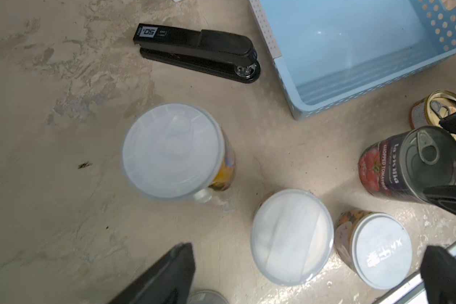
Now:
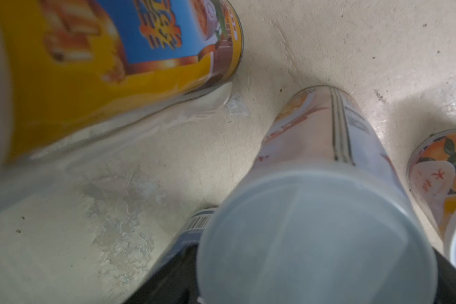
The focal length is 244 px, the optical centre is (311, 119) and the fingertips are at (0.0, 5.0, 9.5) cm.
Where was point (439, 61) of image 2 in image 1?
[337, 173]
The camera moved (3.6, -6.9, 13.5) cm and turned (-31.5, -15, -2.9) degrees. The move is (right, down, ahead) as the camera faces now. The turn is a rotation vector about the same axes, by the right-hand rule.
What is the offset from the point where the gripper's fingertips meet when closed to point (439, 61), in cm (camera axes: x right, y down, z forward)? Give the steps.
Match in image 1: (337, 173)
Lens distortion: small, but non-square pixels can throw off triangulation
Depth by eye ≈ 16.0 cm
Right of the camera ≈ 8.4 cm
Down from the camera ≈ -3.6 cm
Offset = (right, down, depth) - fingertips = (8.4, -3.6, 16.0) - (0.0, 5.0, 9.5) = (8.4, -8.6, 6.5) cm
Is that point where the fingertips would close? no
